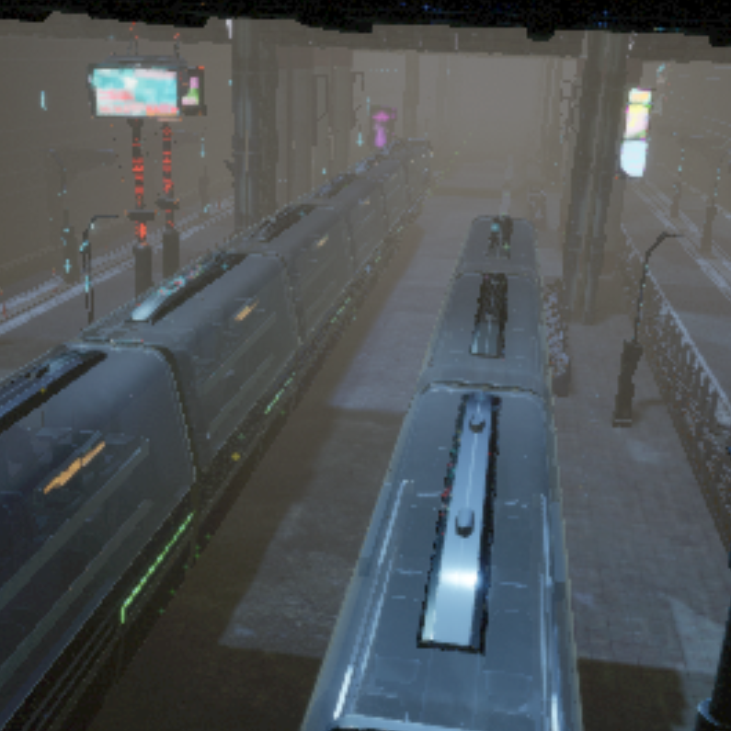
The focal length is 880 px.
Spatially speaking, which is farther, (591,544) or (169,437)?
(591,544)

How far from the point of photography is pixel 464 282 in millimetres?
22224

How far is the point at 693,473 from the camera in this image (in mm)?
22827

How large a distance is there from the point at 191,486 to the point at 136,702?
12.9ft

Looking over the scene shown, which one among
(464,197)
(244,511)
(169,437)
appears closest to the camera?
(169,437)

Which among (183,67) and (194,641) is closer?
(194,641)

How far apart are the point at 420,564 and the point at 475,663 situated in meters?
1.58

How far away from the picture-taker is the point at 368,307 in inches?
1611

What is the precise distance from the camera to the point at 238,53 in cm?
3428

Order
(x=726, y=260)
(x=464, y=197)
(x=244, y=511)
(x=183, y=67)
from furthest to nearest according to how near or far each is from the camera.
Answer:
(x=464, y=197) → (x=726, y=260) → (x=183, y=67) → (x=244, y=511)

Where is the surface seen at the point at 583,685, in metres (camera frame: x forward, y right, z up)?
(14.85, 3.71, -5.45)

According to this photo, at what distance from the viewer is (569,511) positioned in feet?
67.7

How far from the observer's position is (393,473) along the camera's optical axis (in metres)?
24.7

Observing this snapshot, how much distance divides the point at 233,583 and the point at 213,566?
32.7 inches

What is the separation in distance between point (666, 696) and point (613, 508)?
659cm

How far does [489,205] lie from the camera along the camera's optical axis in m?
70.8

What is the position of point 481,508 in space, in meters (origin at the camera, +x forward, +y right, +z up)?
(9.71, 1.29, -1.60)

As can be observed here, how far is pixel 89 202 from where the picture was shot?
50.3m

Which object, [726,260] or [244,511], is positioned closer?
[244,511]

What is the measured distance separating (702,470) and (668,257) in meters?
29.1

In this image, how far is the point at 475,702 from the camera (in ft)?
32.1

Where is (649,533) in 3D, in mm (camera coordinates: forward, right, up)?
(19774, 6429, -3817)

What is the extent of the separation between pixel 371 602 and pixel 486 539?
223cm
